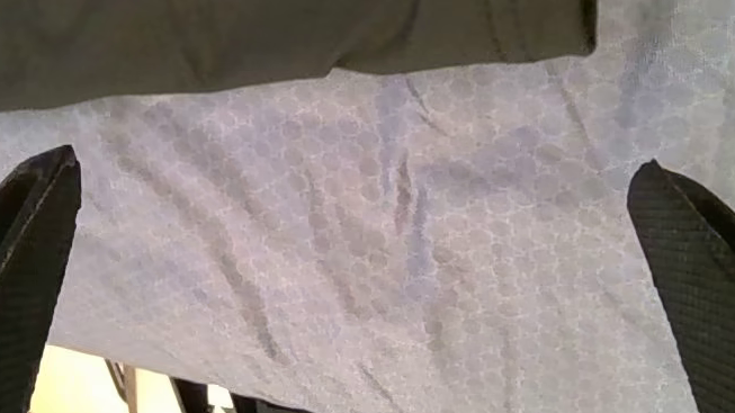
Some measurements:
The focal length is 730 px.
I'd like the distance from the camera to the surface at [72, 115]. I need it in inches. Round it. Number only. 10
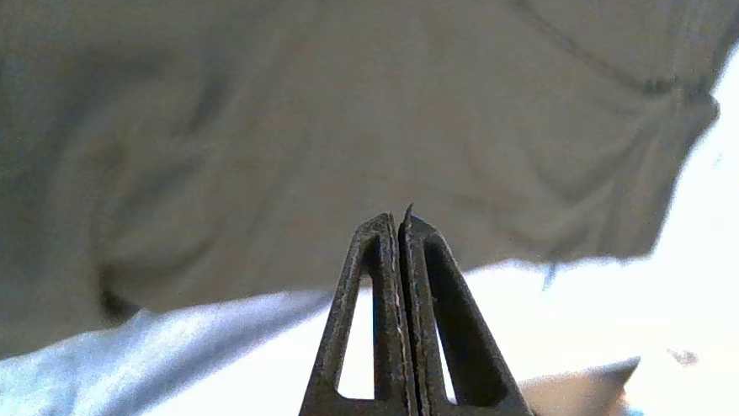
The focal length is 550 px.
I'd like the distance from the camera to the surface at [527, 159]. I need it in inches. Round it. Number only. 14
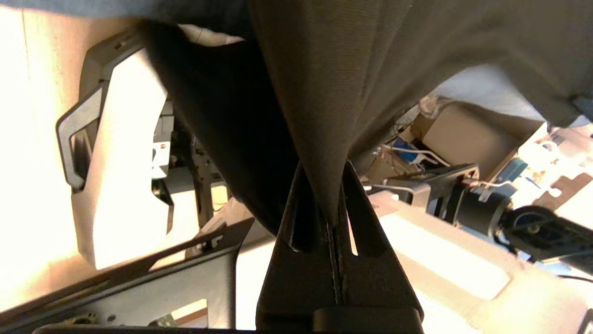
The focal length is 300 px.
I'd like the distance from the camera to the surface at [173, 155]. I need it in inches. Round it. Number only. 25
